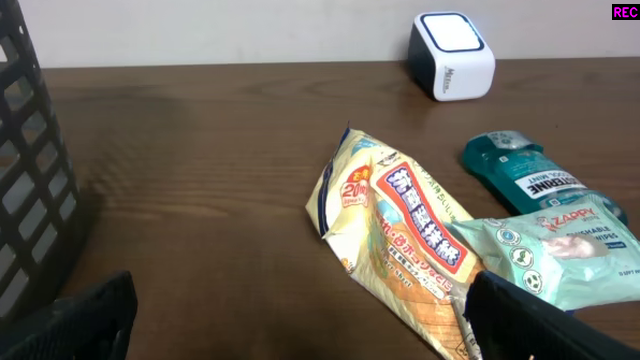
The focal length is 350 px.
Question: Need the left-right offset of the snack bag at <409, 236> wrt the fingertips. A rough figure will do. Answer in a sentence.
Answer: The TCP must translate sideways to align with the snack bag at <409, 236>, by 7 cm to the right.

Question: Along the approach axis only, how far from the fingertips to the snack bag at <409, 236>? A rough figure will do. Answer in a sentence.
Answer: The along-axis distance from the fingertips to the snack bag at <409, 236> works out to 12 cm.

